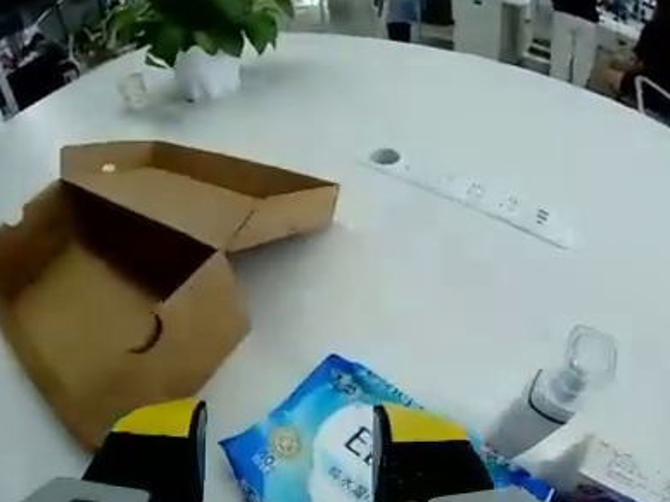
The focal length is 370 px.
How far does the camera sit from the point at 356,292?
12.35 inches

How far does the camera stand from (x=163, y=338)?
0.658ft

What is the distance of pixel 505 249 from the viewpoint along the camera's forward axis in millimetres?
338

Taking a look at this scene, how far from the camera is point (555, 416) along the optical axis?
14.4 centimetres

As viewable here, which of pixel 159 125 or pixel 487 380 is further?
pixel 159 125

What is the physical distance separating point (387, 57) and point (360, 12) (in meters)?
4.351

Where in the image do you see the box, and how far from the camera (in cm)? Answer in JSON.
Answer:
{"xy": [126, 299], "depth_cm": 31.3}

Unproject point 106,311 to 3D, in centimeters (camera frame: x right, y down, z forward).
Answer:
(-22.0, 6.2, 30.2)

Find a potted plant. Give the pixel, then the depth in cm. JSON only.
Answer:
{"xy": [204, 23], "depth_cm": 53.4}

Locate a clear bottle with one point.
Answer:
(562, 385)

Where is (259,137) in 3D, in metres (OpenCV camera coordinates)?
(-0.113, -0.175, 0.533)

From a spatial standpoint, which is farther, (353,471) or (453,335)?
(453,335)

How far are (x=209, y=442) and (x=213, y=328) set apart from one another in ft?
0.276

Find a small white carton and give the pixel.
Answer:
(627, 480)

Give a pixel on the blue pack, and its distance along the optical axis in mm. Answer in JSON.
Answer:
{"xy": [334, 480], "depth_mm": 168}

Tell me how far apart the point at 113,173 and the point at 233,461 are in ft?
1.251

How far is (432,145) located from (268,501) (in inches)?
17.99

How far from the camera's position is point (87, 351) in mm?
269

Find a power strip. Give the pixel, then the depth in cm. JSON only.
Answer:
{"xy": [480, 195], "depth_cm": 39.7}

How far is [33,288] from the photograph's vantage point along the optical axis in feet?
1.060

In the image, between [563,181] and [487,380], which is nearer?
[487,380]

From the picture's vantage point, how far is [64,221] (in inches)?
14.11

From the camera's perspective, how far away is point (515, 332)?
0.892 ft
